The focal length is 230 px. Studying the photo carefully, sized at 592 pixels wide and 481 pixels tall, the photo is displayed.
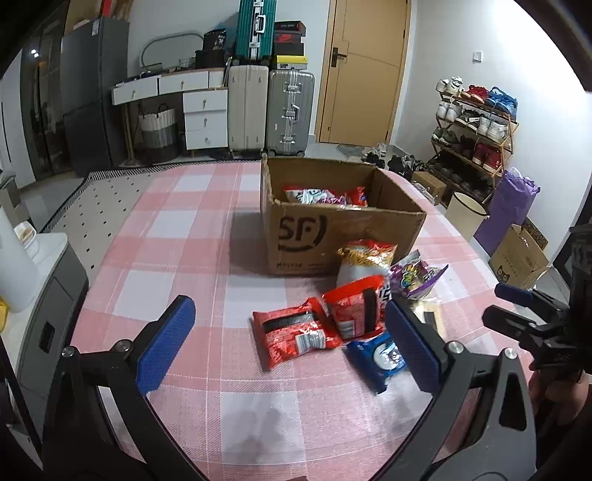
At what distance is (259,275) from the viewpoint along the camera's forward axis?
34.1 centimetres

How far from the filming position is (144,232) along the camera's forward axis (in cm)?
38.3

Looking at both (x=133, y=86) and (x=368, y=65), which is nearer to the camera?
(x=133, y=86)

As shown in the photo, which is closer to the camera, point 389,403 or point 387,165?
point 389,403

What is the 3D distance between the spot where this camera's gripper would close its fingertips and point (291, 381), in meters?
0.159

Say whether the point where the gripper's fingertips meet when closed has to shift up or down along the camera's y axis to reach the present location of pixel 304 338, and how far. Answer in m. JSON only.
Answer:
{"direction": "down", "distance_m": 0.082}

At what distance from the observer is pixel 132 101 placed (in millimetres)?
1539

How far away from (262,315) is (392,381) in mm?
186

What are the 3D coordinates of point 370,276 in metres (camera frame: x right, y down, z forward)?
(0.093, 0.050, 0.257)

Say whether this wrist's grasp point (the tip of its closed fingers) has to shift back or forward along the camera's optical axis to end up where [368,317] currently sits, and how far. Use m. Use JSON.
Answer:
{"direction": "forward", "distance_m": 0.109}

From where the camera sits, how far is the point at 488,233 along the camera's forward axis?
126.2 cm

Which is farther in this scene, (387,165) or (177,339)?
(387,165)

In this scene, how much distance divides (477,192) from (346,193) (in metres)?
1.657

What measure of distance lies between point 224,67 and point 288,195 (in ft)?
6.173

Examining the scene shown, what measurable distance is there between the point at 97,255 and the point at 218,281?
3.823 feet

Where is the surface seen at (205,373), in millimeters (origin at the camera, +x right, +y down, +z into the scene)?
(-97, 158, 214)

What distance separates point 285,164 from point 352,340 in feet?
1.038

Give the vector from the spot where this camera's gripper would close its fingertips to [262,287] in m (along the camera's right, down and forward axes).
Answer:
(-0.040, 0.042, 0.194)

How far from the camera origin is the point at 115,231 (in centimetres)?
110.7

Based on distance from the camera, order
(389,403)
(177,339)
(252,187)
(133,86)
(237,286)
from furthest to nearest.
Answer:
(133,86) → (252,187) → (237,286) → (389,403) → (177,339)

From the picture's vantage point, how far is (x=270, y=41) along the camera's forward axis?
1.478 metres

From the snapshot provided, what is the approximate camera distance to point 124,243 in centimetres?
35.4

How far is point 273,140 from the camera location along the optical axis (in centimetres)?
200.4

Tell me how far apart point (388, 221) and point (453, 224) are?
1.244 meters

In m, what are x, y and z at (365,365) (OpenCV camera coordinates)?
(0.087, 0.154, 0.228)

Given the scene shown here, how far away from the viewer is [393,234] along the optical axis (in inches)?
12.06

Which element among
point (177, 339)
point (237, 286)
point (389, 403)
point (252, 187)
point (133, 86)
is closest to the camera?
point (177, 339)
